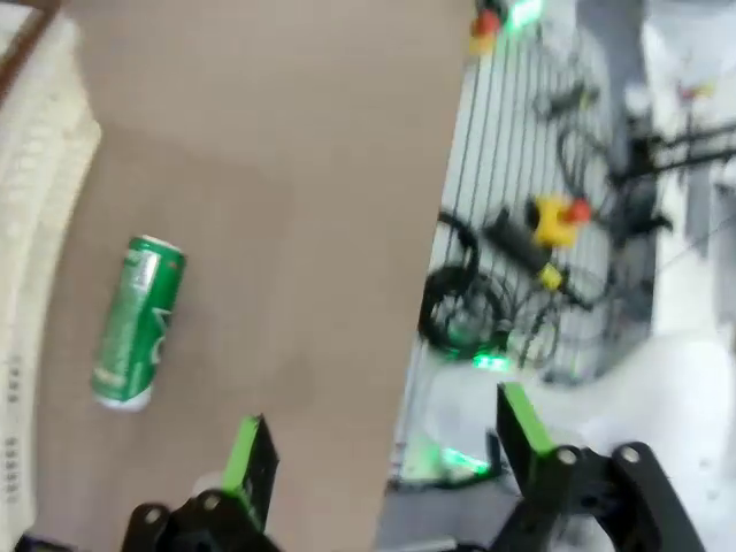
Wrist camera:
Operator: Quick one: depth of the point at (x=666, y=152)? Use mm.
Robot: 729 millimeters.
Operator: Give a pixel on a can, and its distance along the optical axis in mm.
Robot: (x=137, y=323), 277 millimeters
